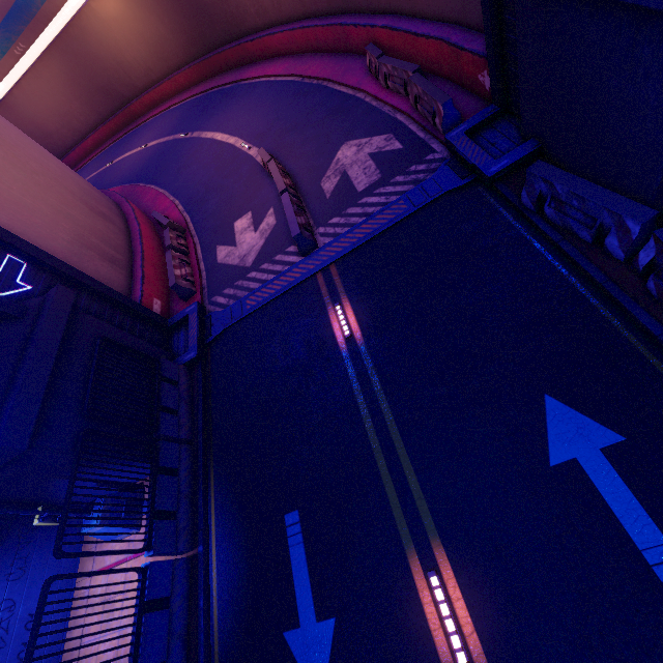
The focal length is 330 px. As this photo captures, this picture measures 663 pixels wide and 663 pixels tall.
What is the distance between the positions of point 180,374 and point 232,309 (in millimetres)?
2699

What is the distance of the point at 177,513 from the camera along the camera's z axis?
7.91 m

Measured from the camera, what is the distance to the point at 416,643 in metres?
5.20

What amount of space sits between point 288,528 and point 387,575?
7.46ft

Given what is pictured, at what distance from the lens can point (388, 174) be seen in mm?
10742

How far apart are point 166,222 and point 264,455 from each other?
12451 mm

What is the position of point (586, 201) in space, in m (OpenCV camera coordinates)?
(4.67, -2.38, 6.07)

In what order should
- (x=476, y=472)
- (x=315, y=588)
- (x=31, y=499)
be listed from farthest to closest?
(x=31, y=499), (x=315, y=588), (x=476, y=472)

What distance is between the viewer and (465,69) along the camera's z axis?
997 centimetres

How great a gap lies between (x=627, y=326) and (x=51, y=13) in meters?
43.8

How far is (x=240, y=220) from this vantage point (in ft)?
46.5

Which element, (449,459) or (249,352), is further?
(249,352)

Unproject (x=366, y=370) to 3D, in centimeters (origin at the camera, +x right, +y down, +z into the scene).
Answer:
(82, 92, 787)

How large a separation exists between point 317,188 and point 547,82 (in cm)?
757

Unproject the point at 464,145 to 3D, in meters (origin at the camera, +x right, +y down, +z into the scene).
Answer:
(3.63, -5.07, 9.03)

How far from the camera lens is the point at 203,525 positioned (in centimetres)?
792

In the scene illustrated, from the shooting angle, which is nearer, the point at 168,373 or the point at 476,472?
the point at 476,472

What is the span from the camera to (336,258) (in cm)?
1004

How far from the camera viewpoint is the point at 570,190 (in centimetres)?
624

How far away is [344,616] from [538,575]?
3.30 m

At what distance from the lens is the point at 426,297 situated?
796cm

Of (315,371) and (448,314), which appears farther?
(315,371)

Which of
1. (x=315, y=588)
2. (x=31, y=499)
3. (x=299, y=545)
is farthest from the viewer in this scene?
(x=31, y=499)
